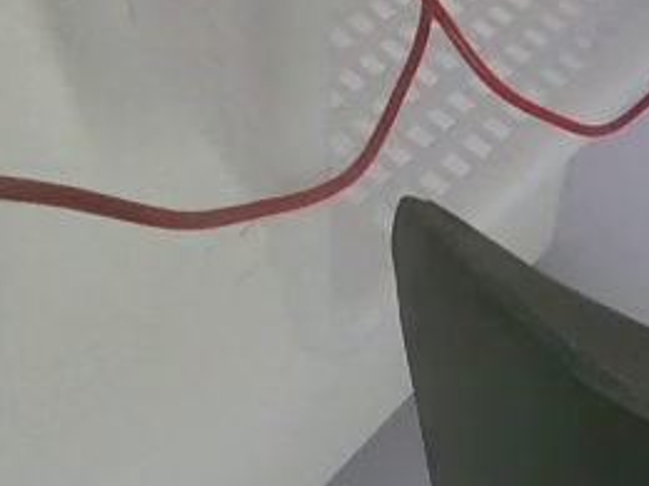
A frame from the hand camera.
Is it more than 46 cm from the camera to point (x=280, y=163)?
No.
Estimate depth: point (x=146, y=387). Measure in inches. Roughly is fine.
16 in from the camera.
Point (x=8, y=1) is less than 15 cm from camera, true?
No.
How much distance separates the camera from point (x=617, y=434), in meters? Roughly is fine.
Estimated at 0.08 m.
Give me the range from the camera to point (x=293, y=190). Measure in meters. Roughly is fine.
Approximately 0.20 m.
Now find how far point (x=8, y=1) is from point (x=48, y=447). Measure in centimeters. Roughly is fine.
About 19 cm apart.
